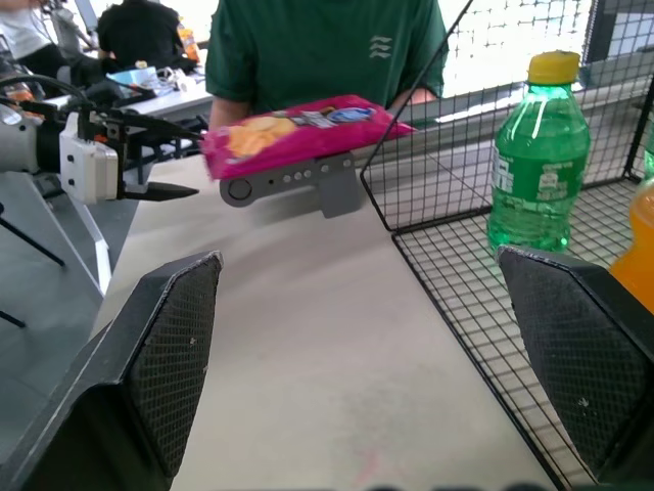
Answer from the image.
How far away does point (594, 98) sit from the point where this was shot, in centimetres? 47.6 cm
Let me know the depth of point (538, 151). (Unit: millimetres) 276 mm
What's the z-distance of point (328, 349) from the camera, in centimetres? 28.9 cm
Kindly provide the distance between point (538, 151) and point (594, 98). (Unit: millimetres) 290 mm
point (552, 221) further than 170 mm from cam yep
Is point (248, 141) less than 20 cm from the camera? nope
